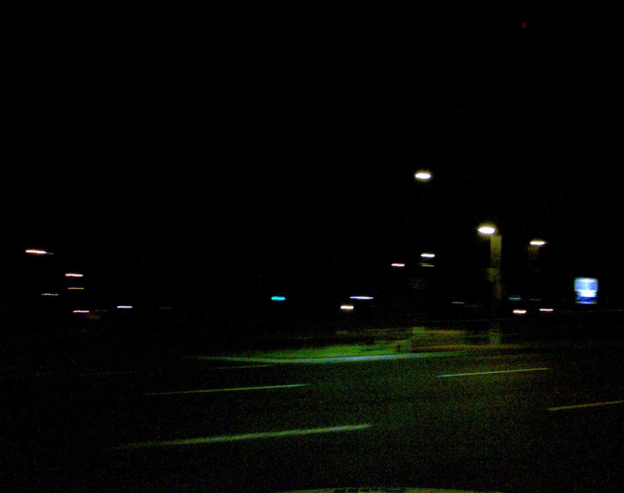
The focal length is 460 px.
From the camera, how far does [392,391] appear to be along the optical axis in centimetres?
794

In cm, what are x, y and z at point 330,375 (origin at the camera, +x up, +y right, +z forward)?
(-271, 39, 969)

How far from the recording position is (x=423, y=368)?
1041cm

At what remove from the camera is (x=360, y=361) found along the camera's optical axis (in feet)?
38.3

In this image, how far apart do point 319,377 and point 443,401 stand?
3.13 m

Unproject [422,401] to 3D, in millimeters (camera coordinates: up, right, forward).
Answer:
(-2424, 1757, 7025)

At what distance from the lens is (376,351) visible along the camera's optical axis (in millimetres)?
12853

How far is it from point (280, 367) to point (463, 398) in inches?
204

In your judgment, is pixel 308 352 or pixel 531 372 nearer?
pixel 531 372

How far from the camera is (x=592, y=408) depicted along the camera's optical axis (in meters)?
6.28

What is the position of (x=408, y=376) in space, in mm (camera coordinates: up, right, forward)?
(-2665, 1999, 9299)

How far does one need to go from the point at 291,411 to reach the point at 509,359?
24.7 ft

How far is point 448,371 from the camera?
9796 millimetres

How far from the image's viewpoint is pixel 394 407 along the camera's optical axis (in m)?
6.63

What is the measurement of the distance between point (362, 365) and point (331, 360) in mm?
1335

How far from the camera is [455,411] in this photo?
624 centimetres

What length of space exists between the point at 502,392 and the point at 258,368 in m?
5.73

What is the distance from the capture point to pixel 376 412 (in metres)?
6.44

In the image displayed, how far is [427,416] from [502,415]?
106cm
